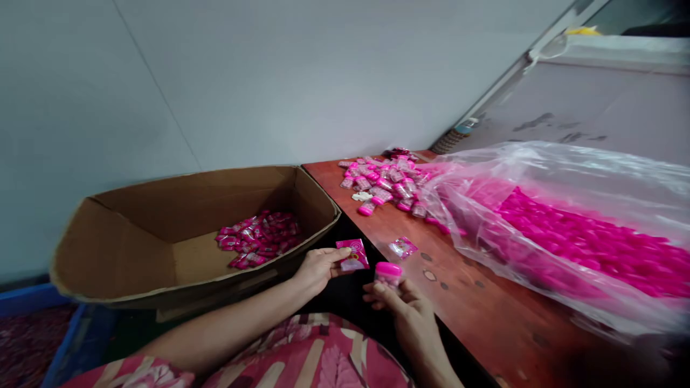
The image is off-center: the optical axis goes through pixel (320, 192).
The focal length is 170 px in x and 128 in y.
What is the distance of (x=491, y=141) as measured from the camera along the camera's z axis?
2.733ft

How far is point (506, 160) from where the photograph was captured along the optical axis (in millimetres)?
438

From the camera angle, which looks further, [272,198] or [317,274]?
[272,198]

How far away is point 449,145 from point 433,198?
2.232 ft

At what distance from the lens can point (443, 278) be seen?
1.215 feet

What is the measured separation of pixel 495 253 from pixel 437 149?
78.8 cm

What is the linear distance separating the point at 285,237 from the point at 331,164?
471 mm

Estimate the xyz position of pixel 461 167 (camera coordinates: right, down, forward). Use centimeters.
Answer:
(44.6, -10.6, 53.2)

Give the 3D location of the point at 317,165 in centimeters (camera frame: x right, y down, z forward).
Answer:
(-1.4, -13.6, 64.1)

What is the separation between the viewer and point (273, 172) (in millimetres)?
594

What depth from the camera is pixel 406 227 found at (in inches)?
18.65

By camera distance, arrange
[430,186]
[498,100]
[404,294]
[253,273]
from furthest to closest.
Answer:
[498,100] → [253,273] → [430,186] → [404,294]

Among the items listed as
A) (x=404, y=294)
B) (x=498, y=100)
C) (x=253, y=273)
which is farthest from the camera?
(x=498, y=100)

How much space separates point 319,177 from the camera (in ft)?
1.947

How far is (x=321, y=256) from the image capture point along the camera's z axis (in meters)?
0.296

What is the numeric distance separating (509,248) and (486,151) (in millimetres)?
365

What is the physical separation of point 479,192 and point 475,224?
0.403ft

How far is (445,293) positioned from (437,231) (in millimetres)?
203

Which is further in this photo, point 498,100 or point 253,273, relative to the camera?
point 498,100

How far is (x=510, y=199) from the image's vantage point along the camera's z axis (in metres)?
0.489

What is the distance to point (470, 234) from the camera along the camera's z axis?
17.46 inches

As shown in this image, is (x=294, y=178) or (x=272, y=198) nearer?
(x=294, y=178)

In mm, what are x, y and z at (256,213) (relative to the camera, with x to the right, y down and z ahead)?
(-309, 130, 801)
